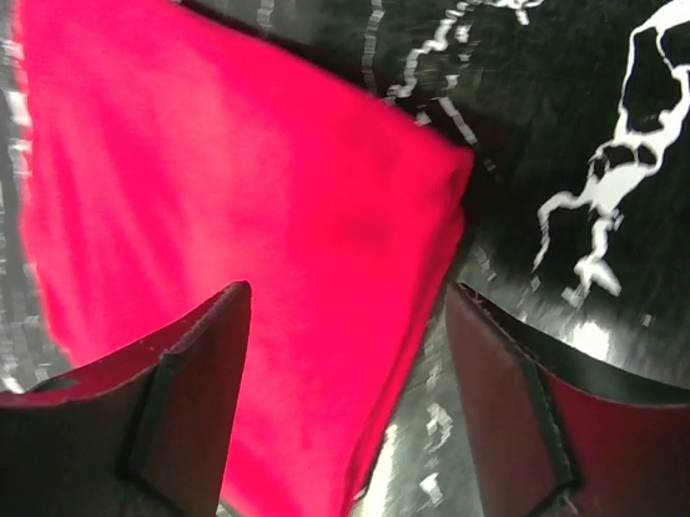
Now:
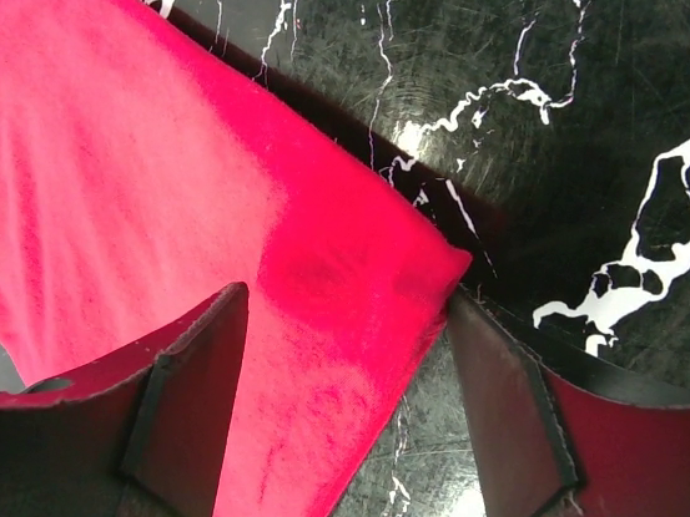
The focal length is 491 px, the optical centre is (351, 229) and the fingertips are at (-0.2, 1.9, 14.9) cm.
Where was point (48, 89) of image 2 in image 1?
[77, 85]
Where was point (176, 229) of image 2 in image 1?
[201, 191]
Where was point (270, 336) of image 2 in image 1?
[297, 276]
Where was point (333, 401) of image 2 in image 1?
[362, 333]
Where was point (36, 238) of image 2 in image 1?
[80, 227]
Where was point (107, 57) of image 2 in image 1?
[126, 46]
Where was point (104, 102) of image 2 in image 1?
[127, 87]
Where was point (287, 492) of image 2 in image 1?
[329, 433]
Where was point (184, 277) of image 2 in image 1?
[213, 234]
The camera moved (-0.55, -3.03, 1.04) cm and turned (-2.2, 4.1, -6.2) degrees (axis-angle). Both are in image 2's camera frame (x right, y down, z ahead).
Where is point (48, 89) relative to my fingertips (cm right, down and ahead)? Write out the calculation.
Same point in image 1: (77, 85)
Lens distortion: small
Without the rotation = (77, 85) rotated by (2.2, -4.1, 6.2) degrees = (44, 25)
Disparity in y = 25 − 89 = -64 px
Pixels from centre = 25 − 229 = -204 px
Depth = (focal length × move down − pixels from centre × move ahead) ÷ disparity = (491 × (-3.03) − (-204) × 1.04) ÷ (-64) = (-1487.73 − (-212.16)) ÷ (-64) = -1275.57 ÷ (-64) = 19.9 cm
Right of the camera ≈ -12.5 cm
Down from the camera ≈ -5.8 cm
Offset = (right, down, depth) − fingertips = (-12.5, -5.8, 19.9) − (-0.2, 1.9, 14.9) = (-12.3, -7.7, 5.0) cm
Between the fingers? no
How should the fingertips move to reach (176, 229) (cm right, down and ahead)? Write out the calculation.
Same point in image 1: (201, 191)
Lens distortion: small
Without the rotation = (201, 191) rotated by (2.2, -4.1, 6.2) degrees = (167, 152)
Disparity in y = 152 − 229 = -77 px
Pixels from centre = 152 − 229 = -77 px
Depth = (focal length × move down − pixels from centre × move ahead) ÷ disparity = (491 × (-3.03) − (-77) × 1.04) ÷ (-77) = (-1487.73 − (-80.08)) ÷ (-77) = -1407.65 ÷ (-77) = 18.3 cm
Right of the camera = (x − centre x) × depth ÷ focal length = (176 − 351) × 18.3 ÷ 491 = -6.5 cm
Down from the camera = (y − centre y) × depth ÷ focal length = (229 − 229) × 18.3 ÷ 491 = 0.0 cm
Offset = (right, down, depth) − fingertips = (-6.5, 0.0, 18.3) − (-0.2, 1.9, 14.9) = (-6.3, -1.9, 3.4) cm
Between the fingers? no
